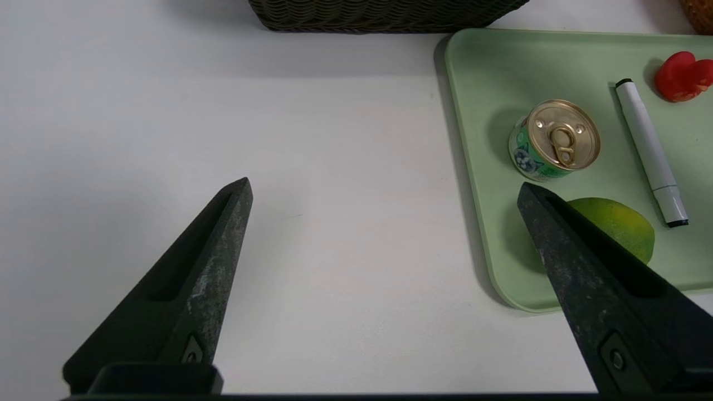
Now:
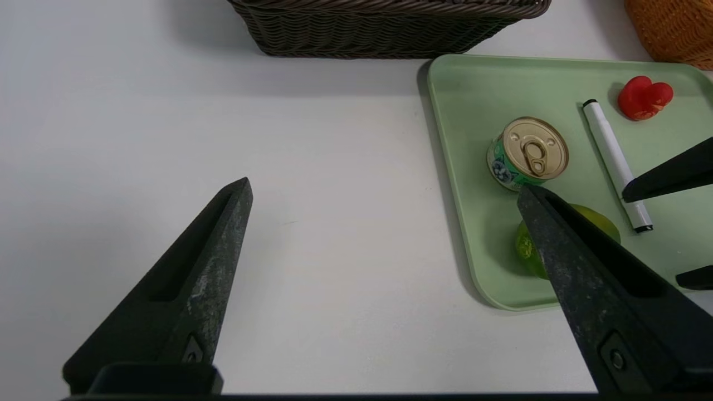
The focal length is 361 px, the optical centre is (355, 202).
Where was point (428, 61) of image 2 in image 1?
[446, 36]
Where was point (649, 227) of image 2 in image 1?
[685, 222]
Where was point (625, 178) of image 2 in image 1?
[659, 167]
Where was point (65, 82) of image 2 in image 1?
[54, 62]
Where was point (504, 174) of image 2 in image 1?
[528, 163]
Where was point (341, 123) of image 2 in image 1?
[351, 107]
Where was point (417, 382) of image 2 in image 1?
[428, 386]
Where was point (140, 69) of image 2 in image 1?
[133, 47]
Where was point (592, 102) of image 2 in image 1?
[627, 82]
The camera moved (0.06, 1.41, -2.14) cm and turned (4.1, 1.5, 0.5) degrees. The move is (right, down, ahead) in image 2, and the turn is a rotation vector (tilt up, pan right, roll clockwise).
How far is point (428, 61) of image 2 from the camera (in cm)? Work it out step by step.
In image 1: (446, 36)
Lens distortion: small
Without the rotation = (446, 36) rotated by (-4.1, -1.5, -0.5) degrees = (432, 67)
Shift in y = 67 - 61 = 6 px, too small to triangulate
Depth: about 39.5 cm
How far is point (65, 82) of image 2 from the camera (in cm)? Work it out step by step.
In image 1: (54, 62)
Lens distortion: small
Without the rotation = (54, 62) rotated by (-4.1, -1.5, -0.5) degrees = (44, 91)
Shift in x = 44 - 65 = -21 px
Pixels from centre = 44 - 355 = -311 px
Depth = (focal length * move right - pixels from centre * move ahead) / shift = (361 * 0.06 - (-311) * (-2.14)) / (-21) = (21.66 - 665.54) / (-21) = -643.88 / (-21) = 30.7 cm
